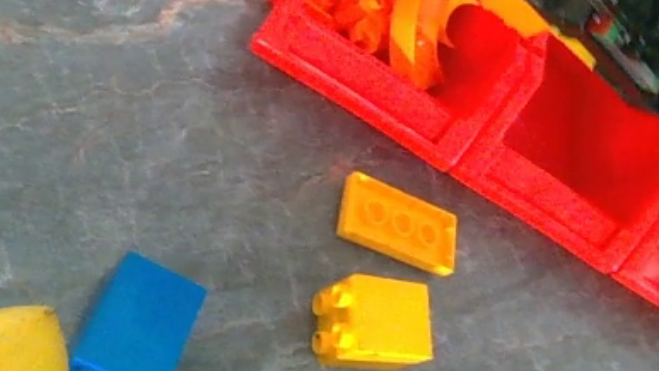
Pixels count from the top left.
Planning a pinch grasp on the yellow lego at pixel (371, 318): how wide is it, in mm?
48 mm, roughly.
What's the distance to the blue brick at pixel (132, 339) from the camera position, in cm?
Roughly 21.9 cm.
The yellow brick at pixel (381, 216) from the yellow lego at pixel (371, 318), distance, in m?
0.062 m
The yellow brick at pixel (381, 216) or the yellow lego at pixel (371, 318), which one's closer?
the yellow lego
